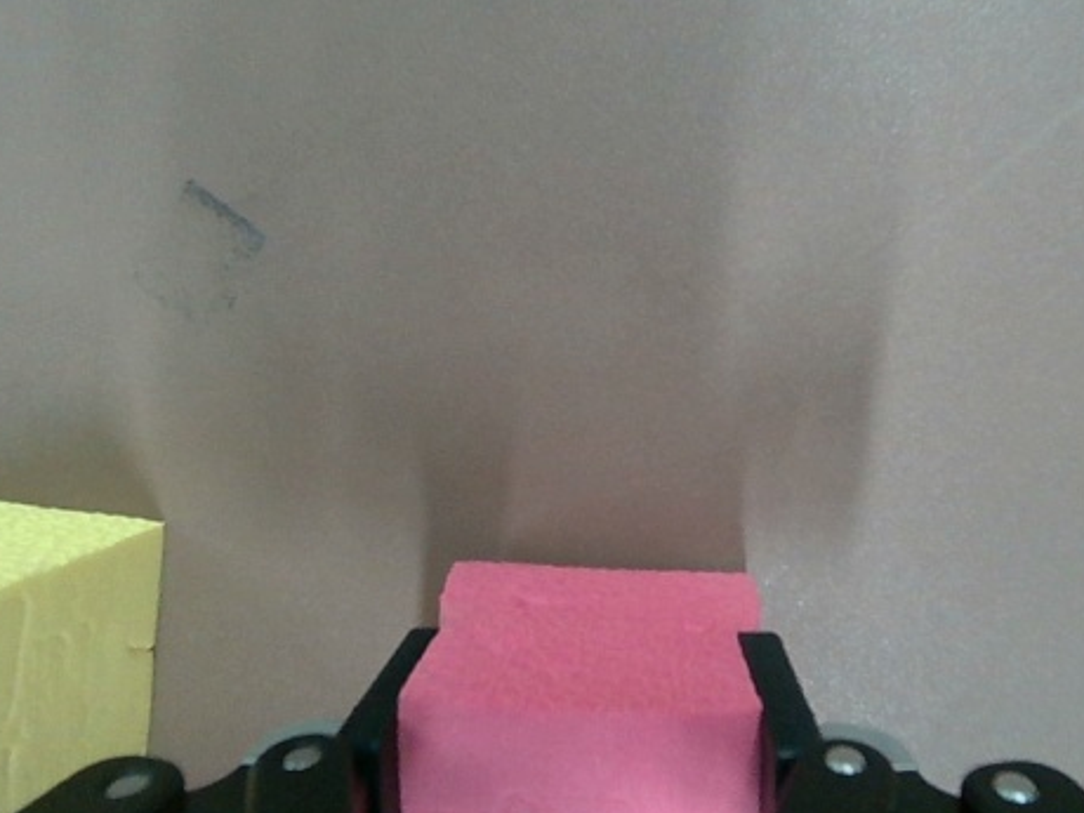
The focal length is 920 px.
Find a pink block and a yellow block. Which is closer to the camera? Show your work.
Pink block: at (578, 722), depth ~ 12.4 cm
Yellow block: at (22, 609), depth ~ 15.0 cm
Depths: 12.4 < 15.0
Answer: pink block
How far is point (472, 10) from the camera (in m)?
0.179
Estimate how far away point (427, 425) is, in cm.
18.5
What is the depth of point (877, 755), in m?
0.115
